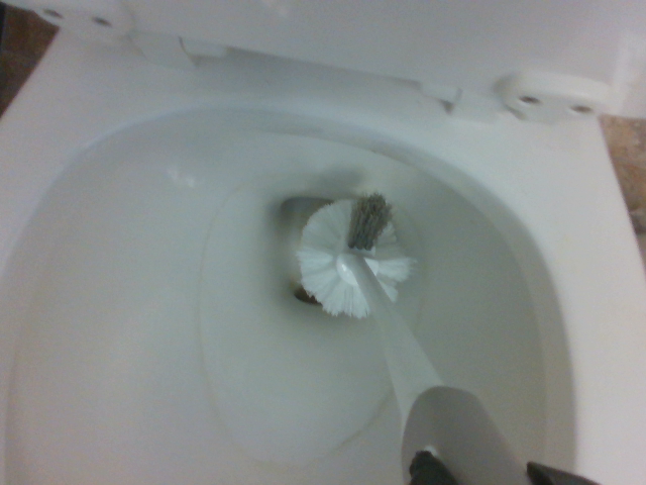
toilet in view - Y.
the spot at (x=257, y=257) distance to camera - 483 millimetres.
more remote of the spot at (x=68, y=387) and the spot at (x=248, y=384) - The spot at (x=248, y=384).
